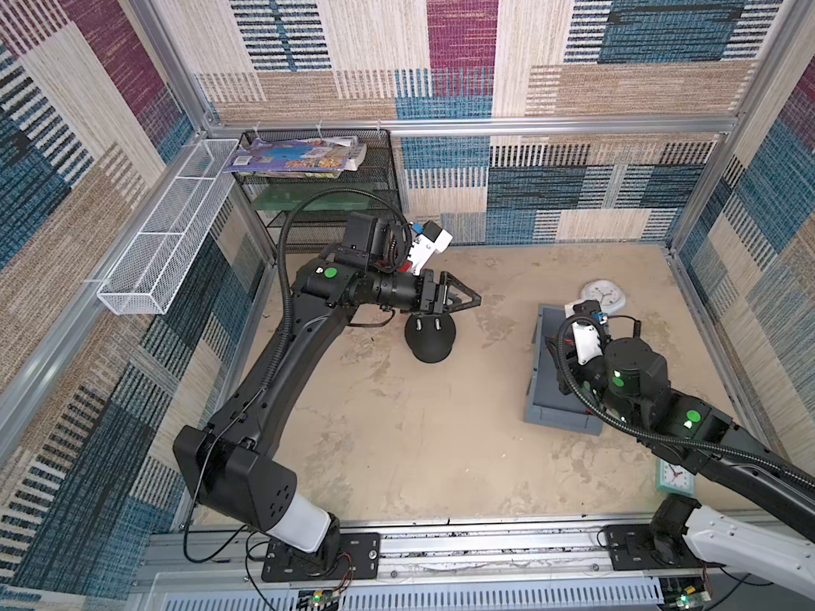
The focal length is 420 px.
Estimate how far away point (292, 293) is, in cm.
51.5
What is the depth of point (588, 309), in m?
0.606
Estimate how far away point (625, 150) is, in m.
1.043
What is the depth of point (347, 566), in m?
0.736
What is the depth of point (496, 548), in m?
0.770
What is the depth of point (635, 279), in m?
1.161
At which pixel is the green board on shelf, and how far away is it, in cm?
(287, 196), 100.0 cm
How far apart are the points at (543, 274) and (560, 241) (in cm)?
15.8
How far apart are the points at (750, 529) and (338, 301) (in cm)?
63.5
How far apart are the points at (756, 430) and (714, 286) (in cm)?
35.8
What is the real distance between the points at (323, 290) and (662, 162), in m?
0.932
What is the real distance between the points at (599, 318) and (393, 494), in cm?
53.2
